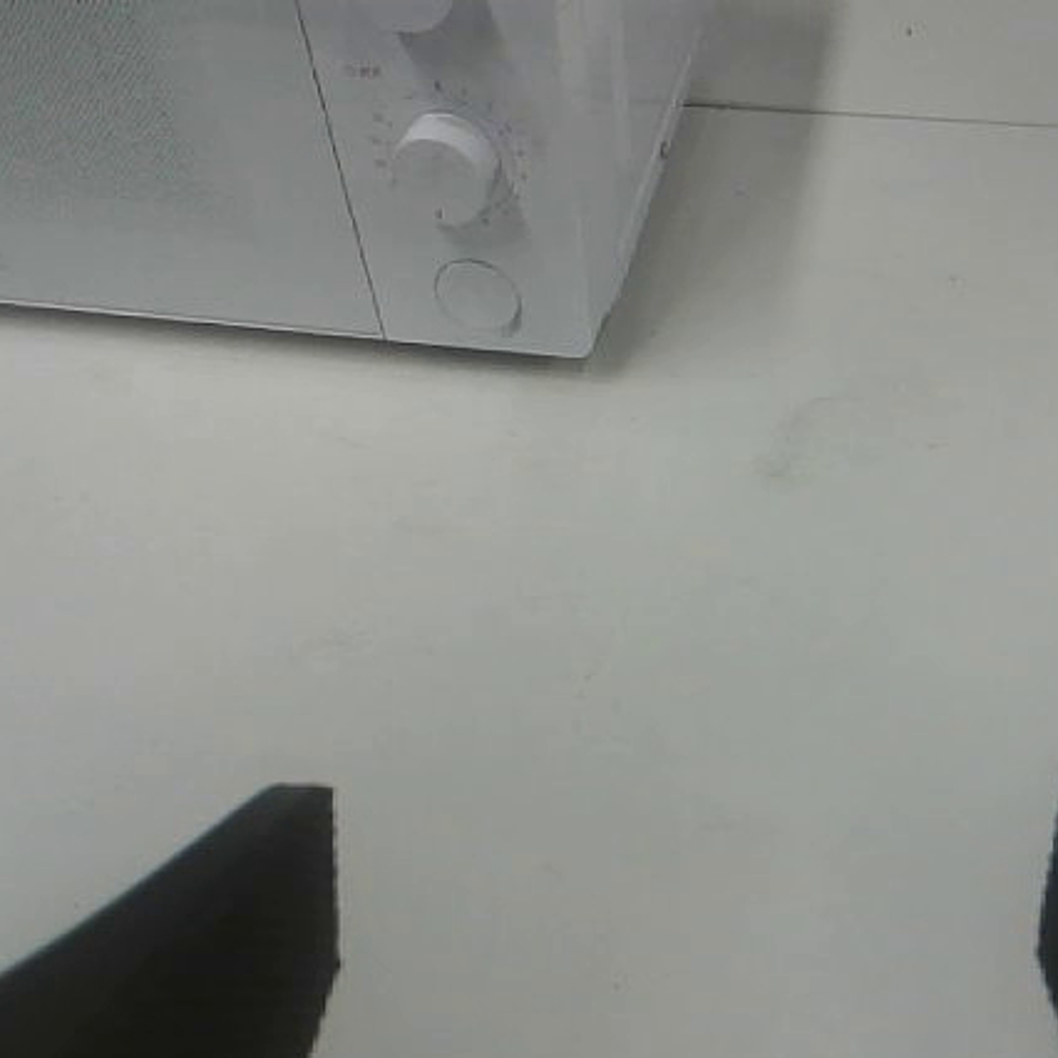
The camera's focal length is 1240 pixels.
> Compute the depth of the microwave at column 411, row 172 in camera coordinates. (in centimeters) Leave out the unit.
45.6
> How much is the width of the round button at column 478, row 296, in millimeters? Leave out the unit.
36
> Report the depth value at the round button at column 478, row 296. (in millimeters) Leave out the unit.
515
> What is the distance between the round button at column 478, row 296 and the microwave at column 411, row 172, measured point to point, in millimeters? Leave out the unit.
69
